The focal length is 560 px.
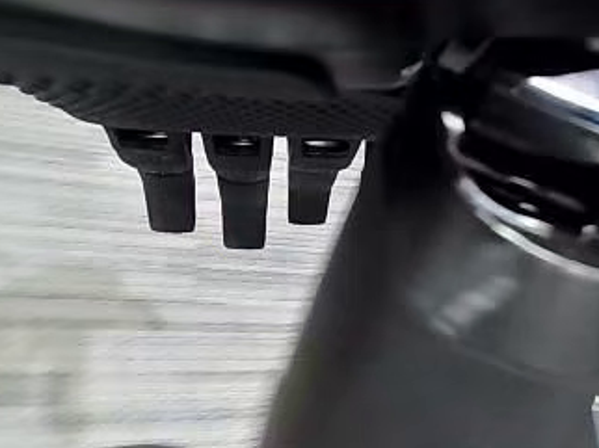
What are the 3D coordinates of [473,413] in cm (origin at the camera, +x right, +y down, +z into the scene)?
(2.2, 2.4, 7.0)

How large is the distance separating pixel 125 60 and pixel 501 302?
0.167ft

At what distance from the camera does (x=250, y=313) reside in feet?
2.144

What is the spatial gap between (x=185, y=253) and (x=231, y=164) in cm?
52.3

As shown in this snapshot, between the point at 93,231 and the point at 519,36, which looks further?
the point at 93,231

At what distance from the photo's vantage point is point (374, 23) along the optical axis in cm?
5.6

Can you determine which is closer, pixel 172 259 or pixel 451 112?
pixel 451 112

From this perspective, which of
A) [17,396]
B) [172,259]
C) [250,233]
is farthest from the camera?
[172,259]

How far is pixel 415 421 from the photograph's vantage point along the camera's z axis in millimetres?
72

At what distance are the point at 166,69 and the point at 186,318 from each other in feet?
1.929

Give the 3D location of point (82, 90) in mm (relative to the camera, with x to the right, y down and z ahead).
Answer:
(-28, -17, 74)

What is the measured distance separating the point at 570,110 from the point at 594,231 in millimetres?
14

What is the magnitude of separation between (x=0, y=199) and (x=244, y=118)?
589 mm

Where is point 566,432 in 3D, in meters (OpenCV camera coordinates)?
(0.033, 0.026, 0.068)

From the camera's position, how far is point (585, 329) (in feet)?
0.208

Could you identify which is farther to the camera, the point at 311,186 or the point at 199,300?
the point at 199,300

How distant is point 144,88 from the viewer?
73 mm

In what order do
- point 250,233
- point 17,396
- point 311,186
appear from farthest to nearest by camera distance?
point 17,396 > point 250,233 > point 311,186

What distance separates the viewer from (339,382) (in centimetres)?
7.6

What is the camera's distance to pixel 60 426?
57.2 cm

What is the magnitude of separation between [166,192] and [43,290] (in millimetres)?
495

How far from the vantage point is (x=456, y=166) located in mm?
67

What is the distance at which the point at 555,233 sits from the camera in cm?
6.5
